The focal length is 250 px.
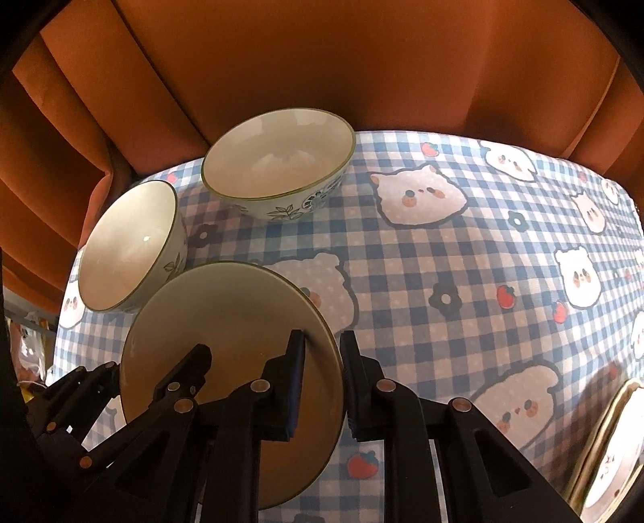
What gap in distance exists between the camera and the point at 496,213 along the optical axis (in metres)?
0.210

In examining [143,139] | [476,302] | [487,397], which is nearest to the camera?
[487,397]

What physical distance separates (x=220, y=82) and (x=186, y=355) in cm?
26.5

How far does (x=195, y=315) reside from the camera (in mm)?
127

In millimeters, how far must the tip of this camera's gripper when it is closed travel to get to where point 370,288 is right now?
78

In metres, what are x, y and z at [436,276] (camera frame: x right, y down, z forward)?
(0.096, 0.001, 0.189)

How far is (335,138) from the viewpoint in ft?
0.613

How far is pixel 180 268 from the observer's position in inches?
6.92

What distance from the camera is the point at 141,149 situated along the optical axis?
0.781 feet

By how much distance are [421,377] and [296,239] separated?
0.152 m

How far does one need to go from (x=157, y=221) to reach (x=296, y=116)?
0.163m

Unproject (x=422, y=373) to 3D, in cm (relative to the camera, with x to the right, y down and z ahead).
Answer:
(7.4, 7.1, 15.9)

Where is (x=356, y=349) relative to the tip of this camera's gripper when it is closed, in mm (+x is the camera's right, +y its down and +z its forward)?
(14, -6, -31)

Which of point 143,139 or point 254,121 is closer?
point 254,121

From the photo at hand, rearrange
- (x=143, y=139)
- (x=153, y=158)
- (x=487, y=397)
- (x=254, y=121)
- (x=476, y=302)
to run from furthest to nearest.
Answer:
(x=153, y=158), (x=143, y=139), (x=254, y=121), (x=476, y=302), (x=487, y=397)

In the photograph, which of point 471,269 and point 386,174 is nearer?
point 471,269

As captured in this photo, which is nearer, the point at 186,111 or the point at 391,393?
the point at 391,393

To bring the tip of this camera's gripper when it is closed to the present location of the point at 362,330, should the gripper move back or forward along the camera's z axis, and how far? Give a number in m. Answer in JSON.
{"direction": "forward", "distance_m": 0.048}

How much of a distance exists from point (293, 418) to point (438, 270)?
0.563ft

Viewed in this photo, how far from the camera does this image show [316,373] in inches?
4.15

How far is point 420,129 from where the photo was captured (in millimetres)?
264

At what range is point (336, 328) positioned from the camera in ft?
0.593

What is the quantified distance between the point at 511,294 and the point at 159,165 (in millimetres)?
455

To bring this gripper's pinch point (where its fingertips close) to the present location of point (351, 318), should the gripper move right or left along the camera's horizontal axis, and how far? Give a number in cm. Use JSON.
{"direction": "right", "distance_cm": 2.2}

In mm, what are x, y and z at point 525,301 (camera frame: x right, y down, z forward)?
(189, 24, 169)

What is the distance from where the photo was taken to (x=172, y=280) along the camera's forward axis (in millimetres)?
117

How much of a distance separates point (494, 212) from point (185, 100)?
0.369 metres
